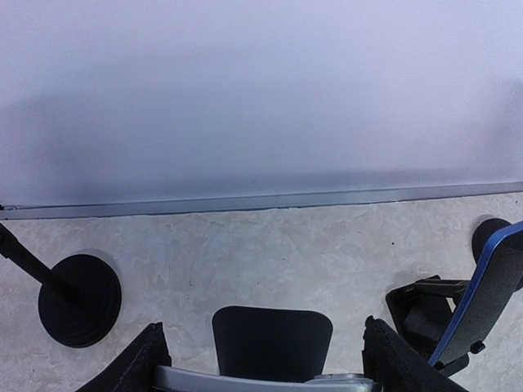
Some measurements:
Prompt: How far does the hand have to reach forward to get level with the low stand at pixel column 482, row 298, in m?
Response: around 0.043 meters

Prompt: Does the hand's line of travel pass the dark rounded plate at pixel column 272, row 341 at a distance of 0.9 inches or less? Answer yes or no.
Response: no

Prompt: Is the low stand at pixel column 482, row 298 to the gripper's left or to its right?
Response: right

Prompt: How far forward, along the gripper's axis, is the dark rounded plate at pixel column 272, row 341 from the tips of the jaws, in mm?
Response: around 32 millimeters

